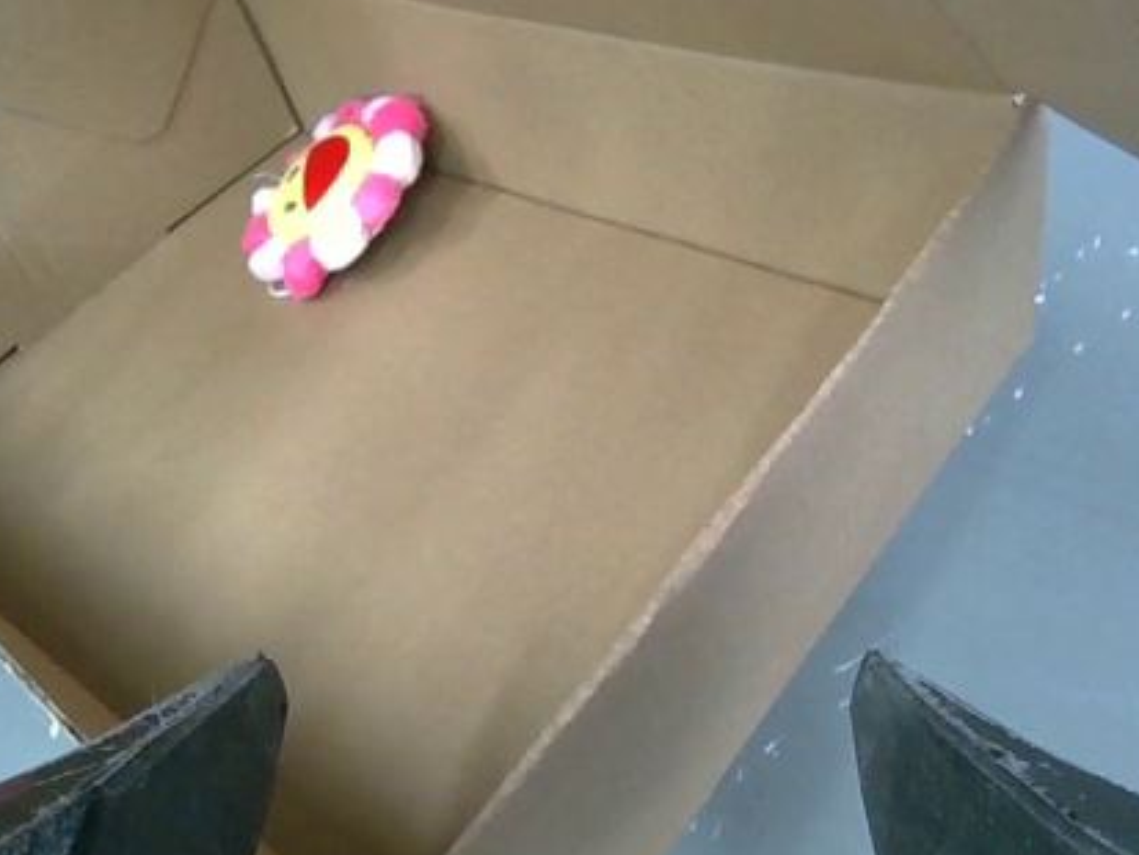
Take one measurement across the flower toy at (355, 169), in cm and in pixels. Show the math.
Real span ≈ 6.7 cm
Edges: (259, 279), (414, 103)
Apparent span = √((414 - 259)² + (279 - 103)²) = 235 px
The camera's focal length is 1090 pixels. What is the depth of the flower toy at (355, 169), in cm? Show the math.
Distance from the camera = focal length · real span / apparent span = 1090 · 6.7 / 235 = 31.1 cm
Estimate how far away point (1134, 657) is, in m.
0.268
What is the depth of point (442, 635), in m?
0.243
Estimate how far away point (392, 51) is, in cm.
29.9
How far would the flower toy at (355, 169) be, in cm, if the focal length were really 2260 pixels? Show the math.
Distance from the camera = focal length · real span / apparent span = 2260 · 6.7 / 235 = 64.4 cm
